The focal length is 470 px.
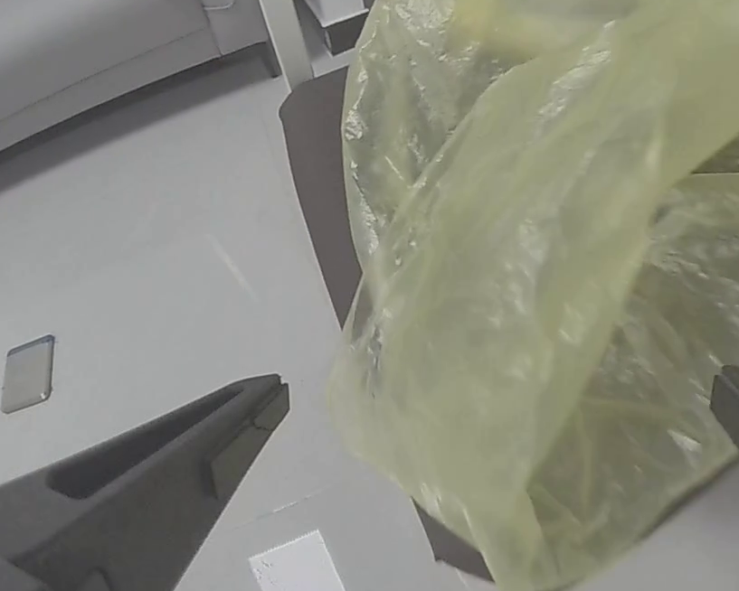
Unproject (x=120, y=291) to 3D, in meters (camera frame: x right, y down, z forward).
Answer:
(-0.477, 0.013, 0.895)

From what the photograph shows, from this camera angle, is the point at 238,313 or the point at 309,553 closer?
the point at 309,553

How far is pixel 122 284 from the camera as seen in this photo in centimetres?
90.5

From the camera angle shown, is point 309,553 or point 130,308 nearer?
point 309,553

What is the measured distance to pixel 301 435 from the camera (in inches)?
26.44

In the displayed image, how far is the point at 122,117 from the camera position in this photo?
128.2 cm

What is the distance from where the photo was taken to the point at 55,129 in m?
1.345

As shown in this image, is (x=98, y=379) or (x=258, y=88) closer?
(x=98, y=379)

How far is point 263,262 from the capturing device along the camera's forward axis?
0.857 meters

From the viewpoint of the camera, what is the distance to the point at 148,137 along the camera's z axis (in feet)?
3.886

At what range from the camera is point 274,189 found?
0.958 meters

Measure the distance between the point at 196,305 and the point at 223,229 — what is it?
0.171 meters

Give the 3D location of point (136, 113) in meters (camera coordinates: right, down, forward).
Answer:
(-0.707, -0.484, 1.276)

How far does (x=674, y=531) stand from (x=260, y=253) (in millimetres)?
762

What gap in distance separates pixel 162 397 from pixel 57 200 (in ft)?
2.297

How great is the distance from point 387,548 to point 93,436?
0.487 meters

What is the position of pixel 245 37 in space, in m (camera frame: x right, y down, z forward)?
(-0.342, -0.622, 1.068)

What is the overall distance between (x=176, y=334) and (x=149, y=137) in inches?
25.67

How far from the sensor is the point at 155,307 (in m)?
0.855

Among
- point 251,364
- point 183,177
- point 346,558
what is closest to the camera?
point 346,558

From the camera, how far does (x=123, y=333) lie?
2.746 feet

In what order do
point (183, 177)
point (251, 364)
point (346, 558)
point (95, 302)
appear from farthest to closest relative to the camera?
point (183, 177) > point (95, 302) > point (251, 364) > point (346, 558)

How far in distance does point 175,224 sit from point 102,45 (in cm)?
48.4
